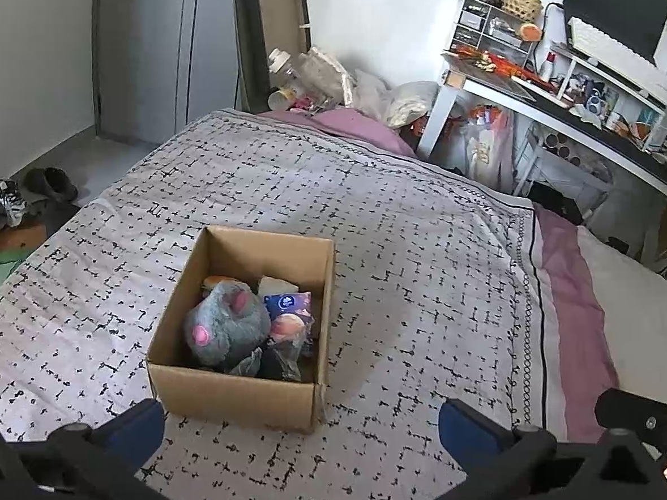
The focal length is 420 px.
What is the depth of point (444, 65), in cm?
86.1
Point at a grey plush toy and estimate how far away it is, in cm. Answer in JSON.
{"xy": [227, 329], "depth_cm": 40.0}
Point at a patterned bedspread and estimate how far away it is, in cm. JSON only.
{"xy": [444, 308], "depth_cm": 55.9}
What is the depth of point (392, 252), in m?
0.621
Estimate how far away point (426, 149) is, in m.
1.049
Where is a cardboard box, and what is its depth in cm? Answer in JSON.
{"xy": [186, 390], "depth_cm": 35.1}
